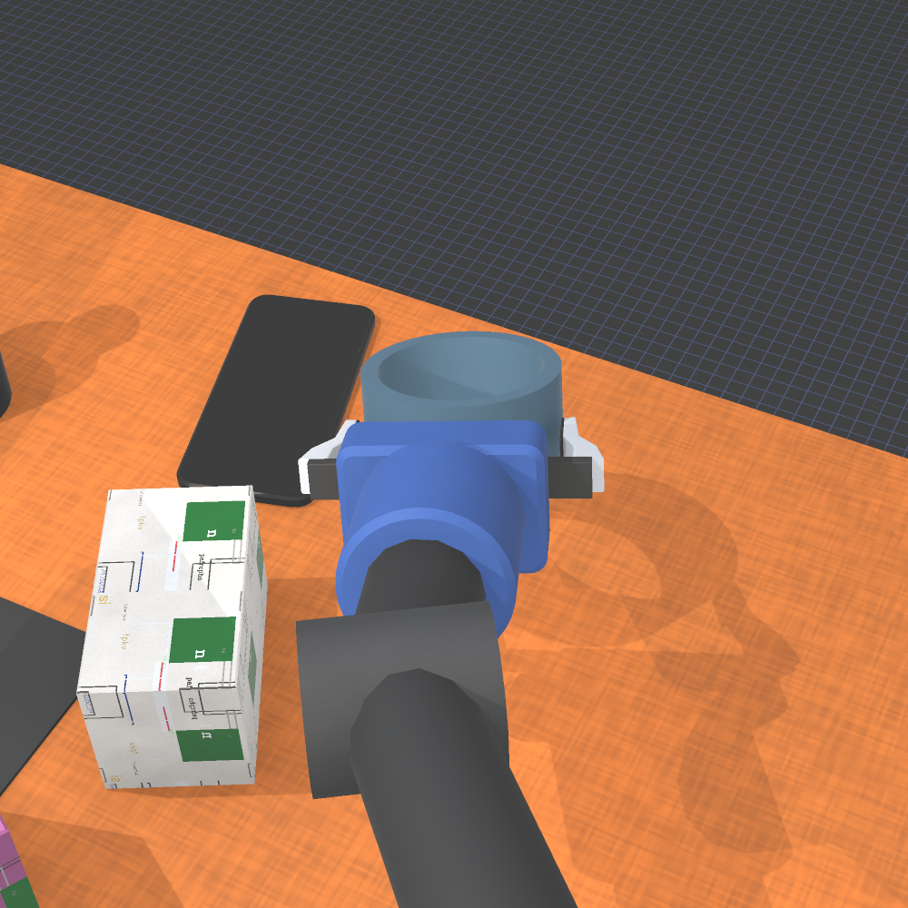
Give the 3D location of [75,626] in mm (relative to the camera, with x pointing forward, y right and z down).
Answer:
(818, -188, 86)

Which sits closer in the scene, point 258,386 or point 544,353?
point 544,353

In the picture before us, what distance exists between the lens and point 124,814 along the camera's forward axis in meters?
0.743

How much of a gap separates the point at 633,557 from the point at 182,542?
0.765ft

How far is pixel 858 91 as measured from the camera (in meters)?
2.755

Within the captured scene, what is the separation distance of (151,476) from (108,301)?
5.93 inches

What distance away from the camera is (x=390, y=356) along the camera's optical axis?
0.768 m

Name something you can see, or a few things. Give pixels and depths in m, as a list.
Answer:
- phone [278, 396]: 0.919 m

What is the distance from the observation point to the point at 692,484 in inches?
34.58

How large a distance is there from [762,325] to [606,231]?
301 mm

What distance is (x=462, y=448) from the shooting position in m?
0.650

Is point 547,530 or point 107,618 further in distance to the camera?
point 107,618

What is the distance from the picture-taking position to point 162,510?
77.0cm

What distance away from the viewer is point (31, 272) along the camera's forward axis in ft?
3.313

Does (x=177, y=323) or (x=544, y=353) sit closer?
(x=544, y=353)

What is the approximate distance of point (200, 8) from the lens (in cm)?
297.0

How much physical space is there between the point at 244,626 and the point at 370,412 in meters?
0.110

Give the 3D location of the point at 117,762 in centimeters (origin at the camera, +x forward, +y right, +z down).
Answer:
(73.7, -15.0, 13.8)
